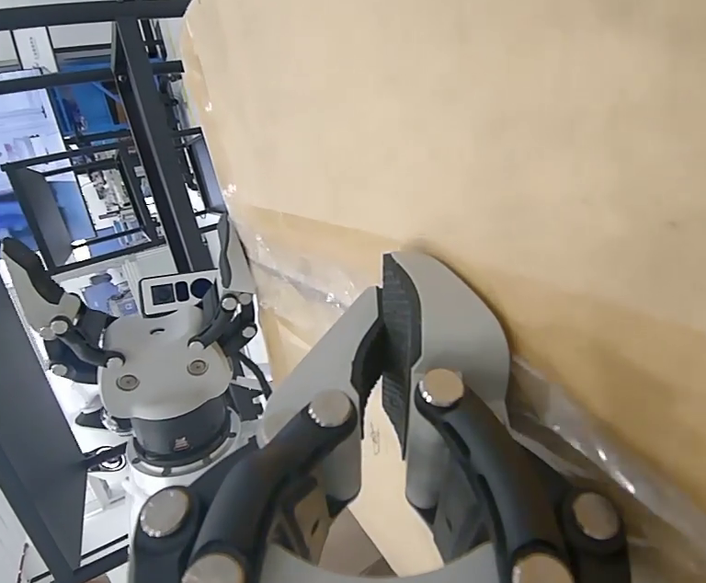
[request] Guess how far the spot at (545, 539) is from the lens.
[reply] Around 6.3 cm.
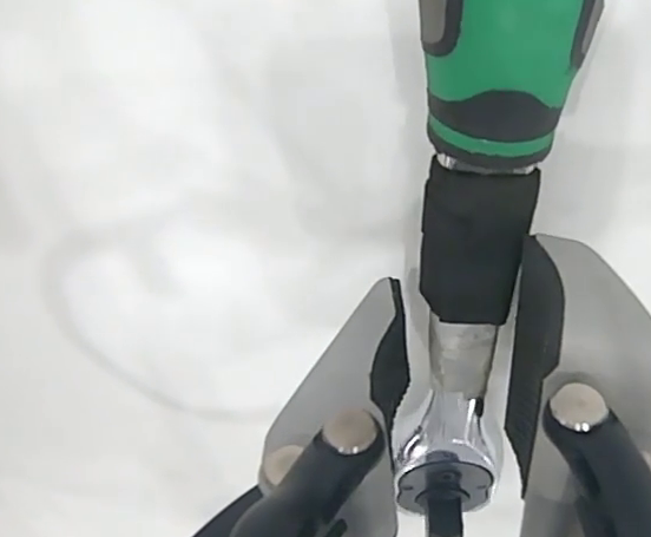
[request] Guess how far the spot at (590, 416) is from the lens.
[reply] Around 7.7 cm.
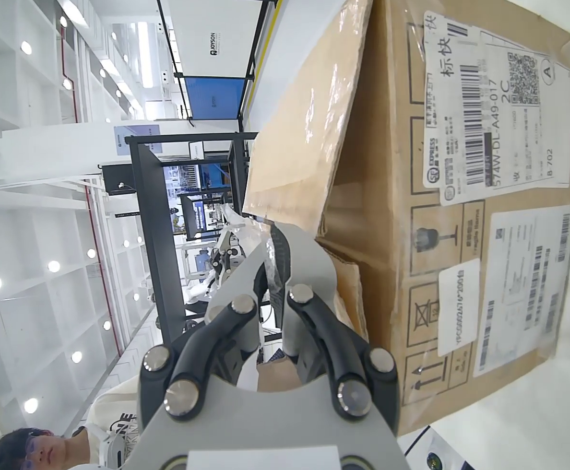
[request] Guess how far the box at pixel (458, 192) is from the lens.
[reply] Around 11.0 cm.
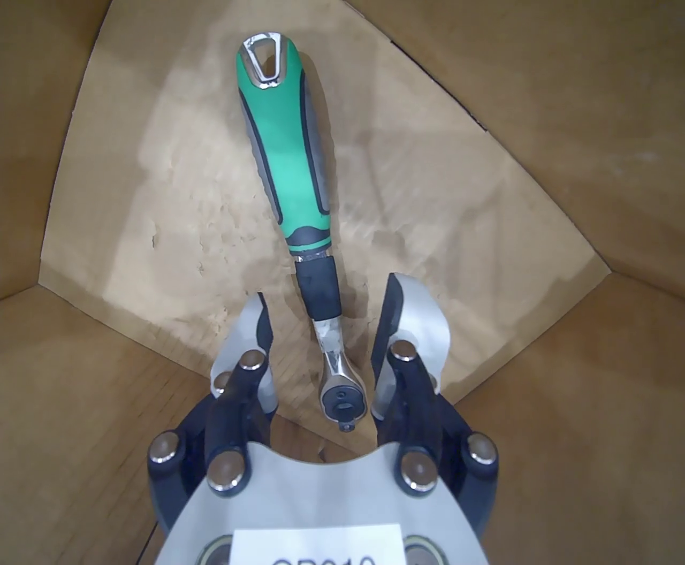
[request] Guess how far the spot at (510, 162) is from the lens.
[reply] Around 12.1 cm.
